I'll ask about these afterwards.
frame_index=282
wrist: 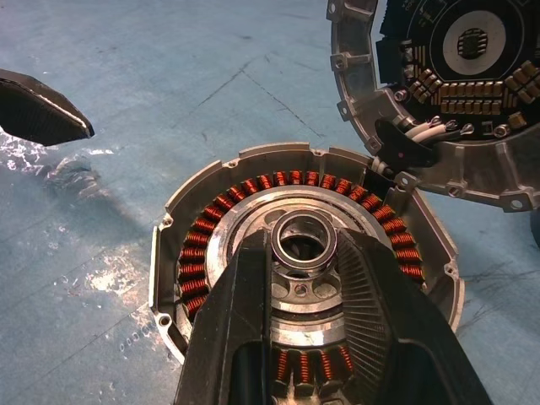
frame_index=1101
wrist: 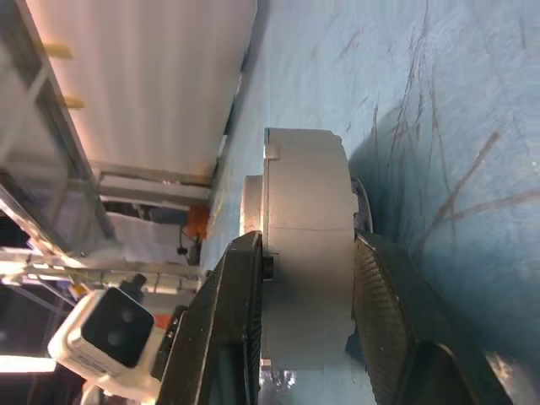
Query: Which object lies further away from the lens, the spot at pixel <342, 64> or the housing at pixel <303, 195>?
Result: the spot at pixel <342, 64>
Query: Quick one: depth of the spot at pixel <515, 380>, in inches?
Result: 2.8in
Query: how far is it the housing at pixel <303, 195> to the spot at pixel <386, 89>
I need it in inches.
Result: 3.0in
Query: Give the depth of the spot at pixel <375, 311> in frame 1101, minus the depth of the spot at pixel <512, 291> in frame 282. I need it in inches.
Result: -2.1in
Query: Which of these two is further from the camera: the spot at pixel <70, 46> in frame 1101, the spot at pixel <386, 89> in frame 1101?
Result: the spot at pixel <70, 46> in frame 1101
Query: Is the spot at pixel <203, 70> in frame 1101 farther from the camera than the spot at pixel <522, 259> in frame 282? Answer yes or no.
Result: yes
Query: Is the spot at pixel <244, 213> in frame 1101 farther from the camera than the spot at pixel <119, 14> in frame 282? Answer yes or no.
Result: no
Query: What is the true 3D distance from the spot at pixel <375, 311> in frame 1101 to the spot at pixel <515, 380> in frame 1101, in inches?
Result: 1.3in
